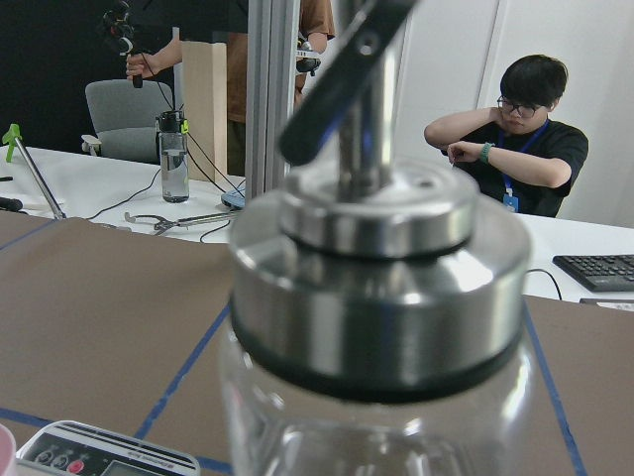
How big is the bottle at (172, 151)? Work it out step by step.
Actual span ≈ 23.4 cm
Edges: (171, 111), (174, 201)
Span in pixels = √((174 − 171)² + (201 − 111)²) = 90 px
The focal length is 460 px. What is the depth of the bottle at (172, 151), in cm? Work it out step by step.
Depth = focal length × actual span ÷ span in pixels = 460 × 23.4 ÷ 90 = 119.6 cm
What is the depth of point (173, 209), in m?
1.18
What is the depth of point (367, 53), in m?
0.18
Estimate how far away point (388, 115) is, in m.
0.21
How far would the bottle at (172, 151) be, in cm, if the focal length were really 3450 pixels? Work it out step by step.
Depth = focal length × actual span ÷ span in pixels = 3450 × 23.4 ÷ 90 = 897.0 cm
